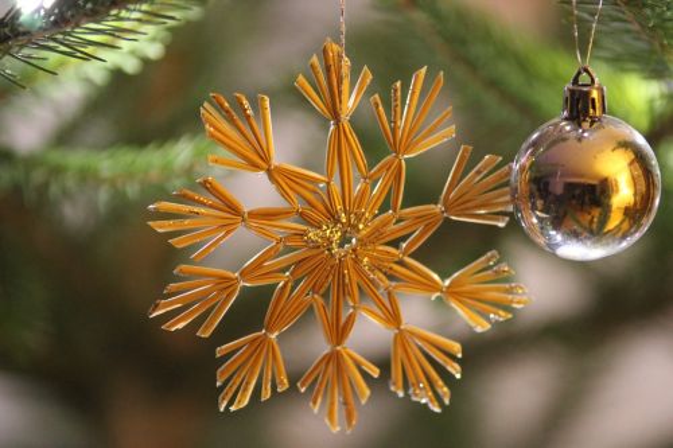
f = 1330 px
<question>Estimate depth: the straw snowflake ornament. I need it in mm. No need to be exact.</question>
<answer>297 millimetres</answer>
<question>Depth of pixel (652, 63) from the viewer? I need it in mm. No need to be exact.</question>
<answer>317 millimetres</answer>
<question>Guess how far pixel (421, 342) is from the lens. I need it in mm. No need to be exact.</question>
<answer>310 millimetres</answer>
